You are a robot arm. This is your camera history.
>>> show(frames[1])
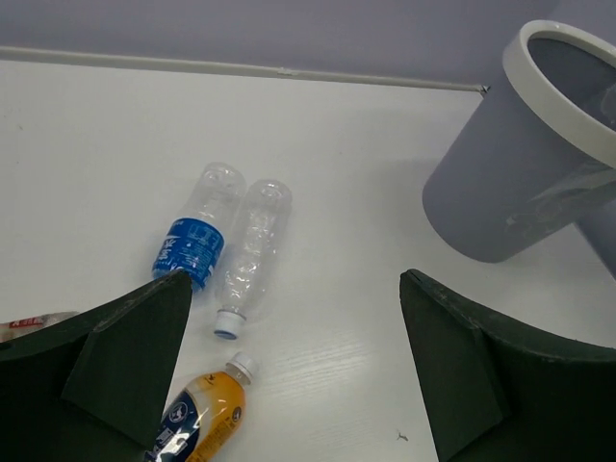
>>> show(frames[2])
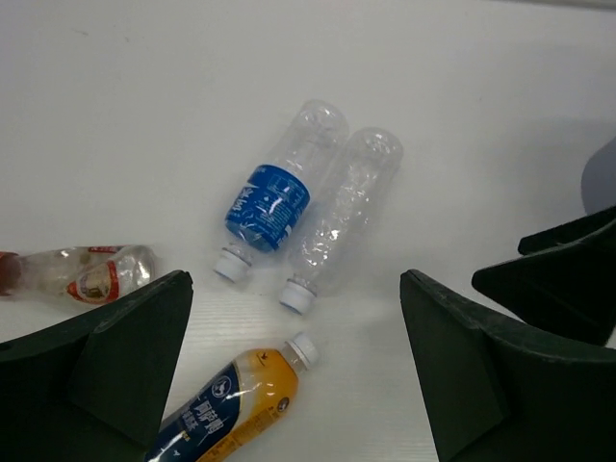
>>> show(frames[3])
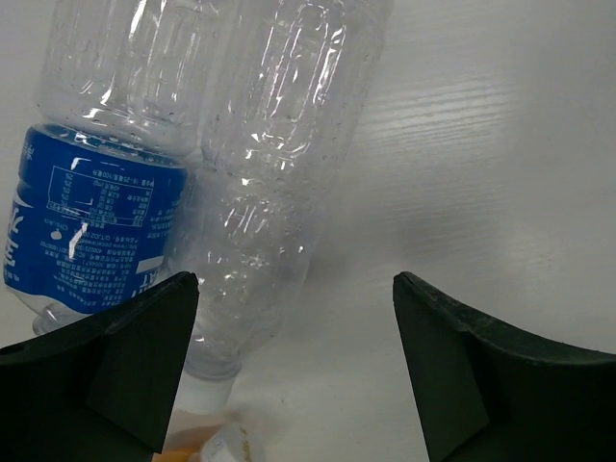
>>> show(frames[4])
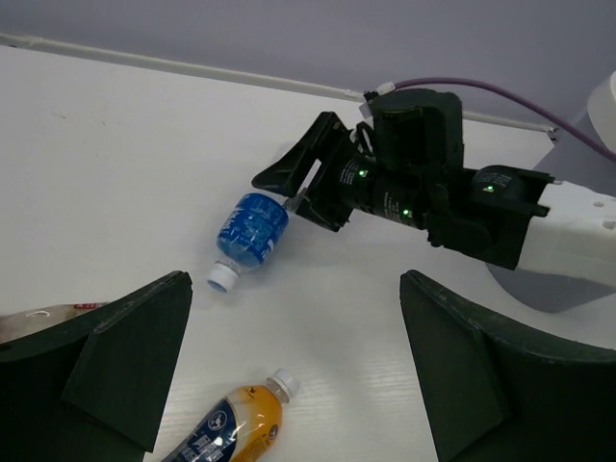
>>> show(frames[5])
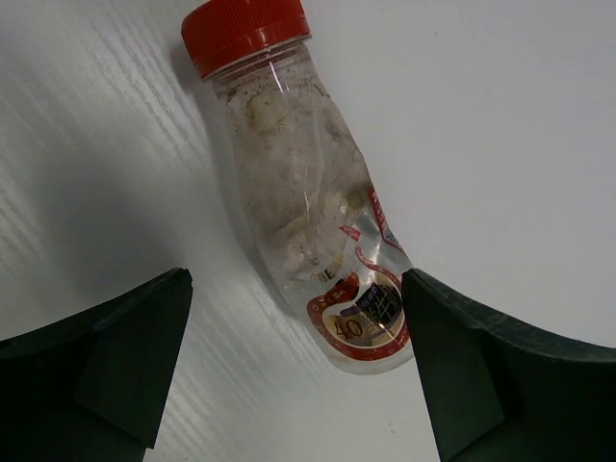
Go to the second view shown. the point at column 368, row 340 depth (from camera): 380 millimeters
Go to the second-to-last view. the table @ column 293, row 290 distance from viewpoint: 477 millimeters
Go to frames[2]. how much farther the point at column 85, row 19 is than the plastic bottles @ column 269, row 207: 125 millimeters
